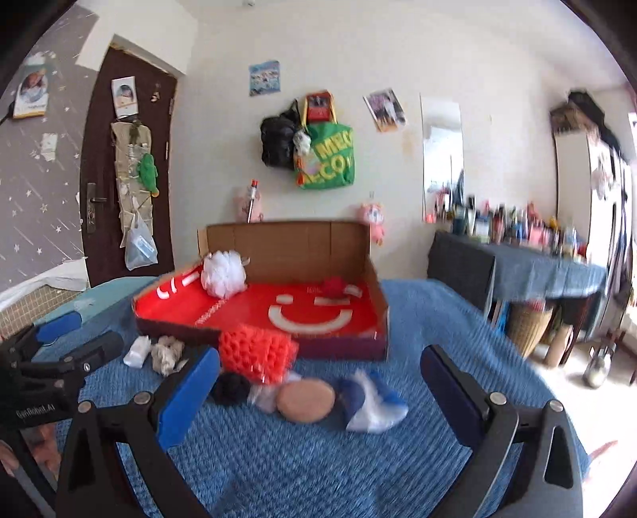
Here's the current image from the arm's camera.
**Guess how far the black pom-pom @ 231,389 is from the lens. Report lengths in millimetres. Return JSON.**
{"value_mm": 198}

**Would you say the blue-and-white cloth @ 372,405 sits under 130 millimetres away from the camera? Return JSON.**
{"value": false}

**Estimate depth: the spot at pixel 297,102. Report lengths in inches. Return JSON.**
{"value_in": 48.5}

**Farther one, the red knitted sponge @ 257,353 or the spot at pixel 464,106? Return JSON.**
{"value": "spot at pixel 464,106"}

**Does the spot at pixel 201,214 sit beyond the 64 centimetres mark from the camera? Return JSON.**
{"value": true}

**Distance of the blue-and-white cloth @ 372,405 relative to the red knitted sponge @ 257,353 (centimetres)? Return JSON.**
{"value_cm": 11.5}

